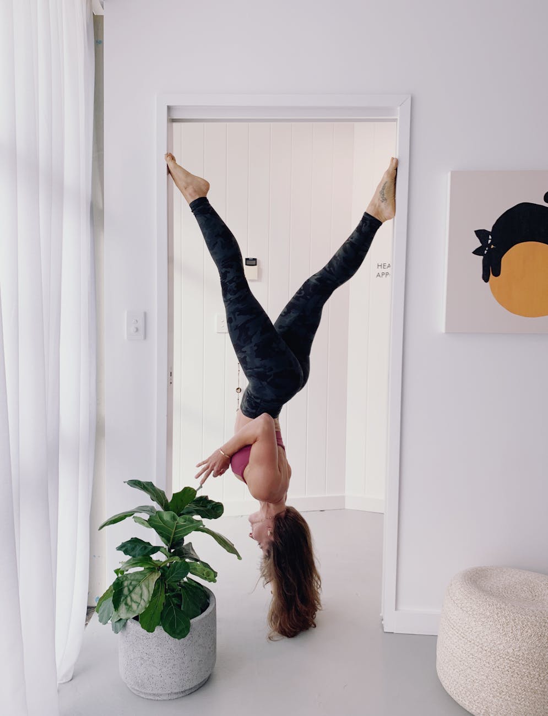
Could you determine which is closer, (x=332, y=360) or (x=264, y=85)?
(x=264, y=85)

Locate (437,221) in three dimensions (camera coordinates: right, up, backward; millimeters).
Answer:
(608, 508, -2188)

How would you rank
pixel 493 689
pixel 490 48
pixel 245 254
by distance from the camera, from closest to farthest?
pixel 493 689
pixel 490 48
pixel 245 254

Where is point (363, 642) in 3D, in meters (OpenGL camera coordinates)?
(0.34, -1.07, -2.21)

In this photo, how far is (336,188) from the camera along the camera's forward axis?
254 centimetres

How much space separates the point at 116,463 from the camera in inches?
89.4

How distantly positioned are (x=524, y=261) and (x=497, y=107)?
0.57 m

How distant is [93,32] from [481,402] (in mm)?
2025

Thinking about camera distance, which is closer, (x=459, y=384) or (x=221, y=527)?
(x=459, y=384)

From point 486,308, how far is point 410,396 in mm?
430

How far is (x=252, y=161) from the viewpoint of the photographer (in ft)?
8.40

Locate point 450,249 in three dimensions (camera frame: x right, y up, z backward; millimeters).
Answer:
(650, 400, -2156)

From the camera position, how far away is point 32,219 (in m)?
1.56

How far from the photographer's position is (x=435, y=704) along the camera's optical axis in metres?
1.88

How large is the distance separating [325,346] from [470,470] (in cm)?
84

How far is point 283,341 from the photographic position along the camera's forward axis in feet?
7.34

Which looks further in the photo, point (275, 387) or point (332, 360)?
point (332, 360)

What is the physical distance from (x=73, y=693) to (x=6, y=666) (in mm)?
592

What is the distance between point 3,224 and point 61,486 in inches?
36.1

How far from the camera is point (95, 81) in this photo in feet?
7.39

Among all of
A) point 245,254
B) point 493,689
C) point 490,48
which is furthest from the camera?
point 245,254

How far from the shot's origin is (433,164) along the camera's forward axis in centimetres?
217

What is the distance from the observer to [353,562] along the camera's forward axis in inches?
105
